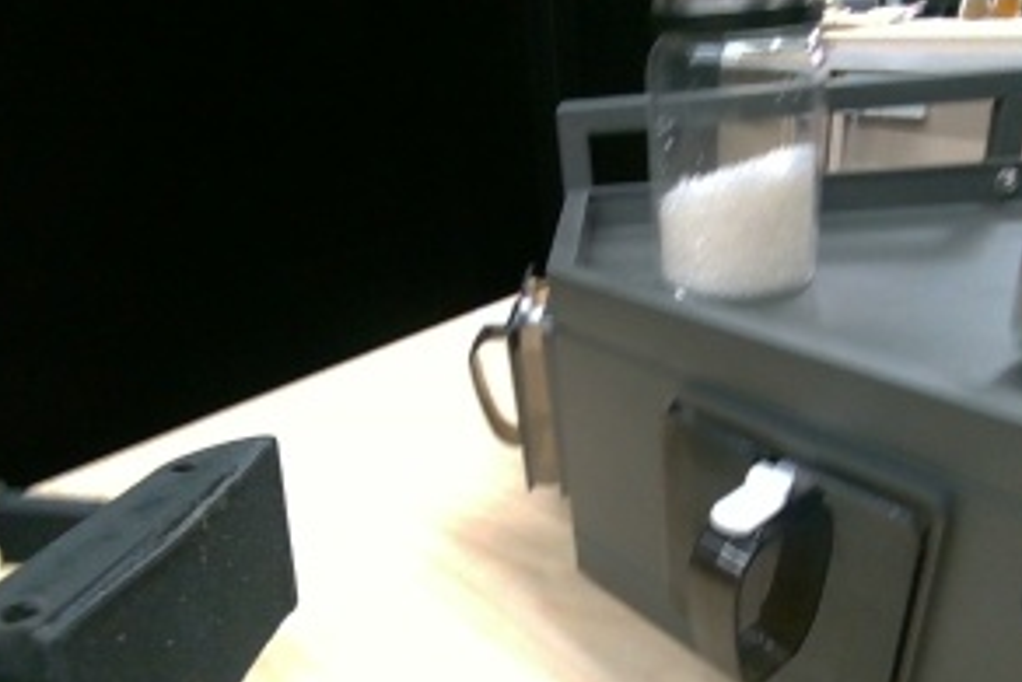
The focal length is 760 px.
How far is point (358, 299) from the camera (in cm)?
79.2
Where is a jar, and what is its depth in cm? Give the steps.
Location: (736, 64)
Edge pixels: (649, 145), (824, 145)
Span in pixels = 824 - 649 = 175 px
Physical span ≈ 5.5 cm
Distance from the camera = focal length · physical span / span in pixels = 760 · 5.5 / 175 = 23.9 cm
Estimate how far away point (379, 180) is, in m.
0.777
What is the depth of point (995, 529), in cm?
16.4
